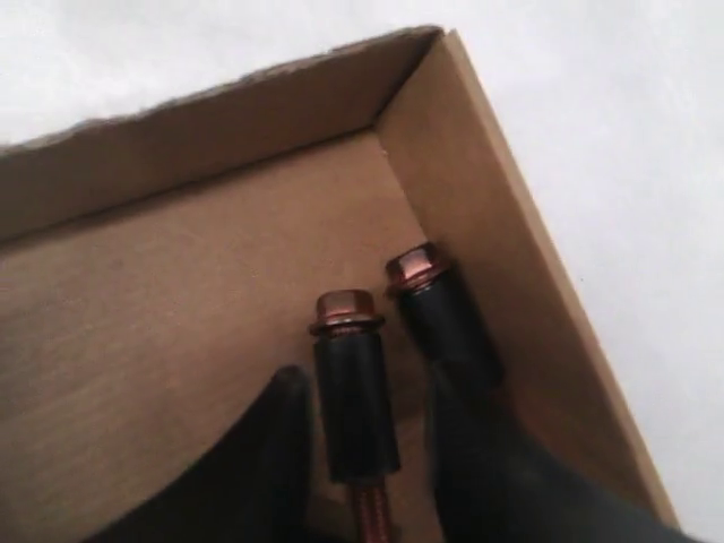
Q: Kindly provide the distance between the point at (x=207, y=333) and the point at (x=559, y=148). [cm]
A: ~13 cm
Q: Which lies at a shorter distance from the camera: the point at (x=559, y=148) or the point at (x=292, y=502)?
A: the point at (x=292, y=502)
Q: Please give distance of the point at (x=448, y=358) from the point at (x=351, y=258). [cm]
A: ~4 cm
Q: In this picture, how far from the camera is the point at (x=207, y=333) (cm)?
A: ~16 cm
